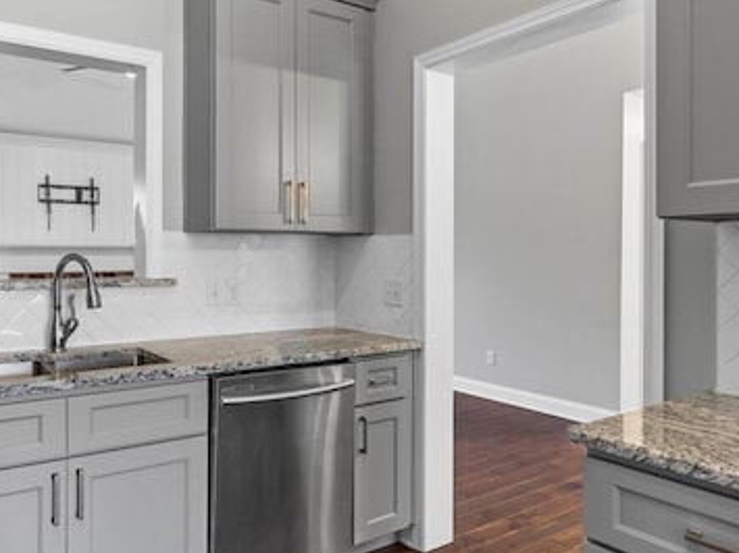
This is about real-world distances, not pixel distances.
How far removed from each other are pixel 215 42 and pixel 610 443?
6.96 feet

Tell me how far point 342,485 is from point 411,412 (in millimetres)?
463

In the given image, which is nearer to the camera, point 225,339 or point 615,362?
point 225,339

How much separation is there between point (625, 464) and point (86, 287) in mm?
2088

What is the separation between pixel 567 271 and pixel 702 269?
3.15 metres

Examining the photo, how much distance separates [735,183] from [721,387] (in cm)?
66

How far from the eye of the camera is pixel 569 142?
5.04 metres

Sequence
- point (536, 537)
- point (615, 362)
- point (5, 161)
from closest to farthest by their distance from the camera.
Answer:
point (536, 537)
point (615, 362)
point (5, 161)

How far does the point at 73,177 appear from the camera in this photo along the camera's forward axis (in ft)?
22.7

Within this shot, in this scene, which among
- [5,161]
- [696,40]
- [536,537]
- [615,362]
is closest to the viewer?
[696,40]

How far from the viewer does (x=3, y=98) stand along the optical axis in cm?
560

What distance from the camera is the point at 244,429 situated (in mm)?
2359

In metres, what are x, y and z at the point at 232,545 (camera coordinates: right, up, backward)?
(-0.50, -0.97, -2.37)

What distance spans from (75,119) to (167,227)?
422 centimetres

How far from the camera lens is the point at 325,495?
262cm

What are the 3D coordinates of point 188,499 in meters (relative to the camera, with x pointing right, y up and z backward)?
(-0.63, -0.77, -2.26)

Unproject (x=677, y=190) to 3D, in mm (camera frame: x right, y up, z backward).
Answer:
(754, 215, -1695)

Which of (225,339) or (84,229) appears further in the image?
(84,229)

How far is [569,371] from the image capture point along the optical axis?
16.6 ft

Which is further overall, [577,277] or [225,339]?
[577,277]

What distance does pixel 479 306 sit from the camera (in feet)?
18.8

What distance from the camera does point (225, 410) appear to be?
2.31m

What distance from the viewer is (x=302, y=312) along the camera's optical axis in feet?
11.0
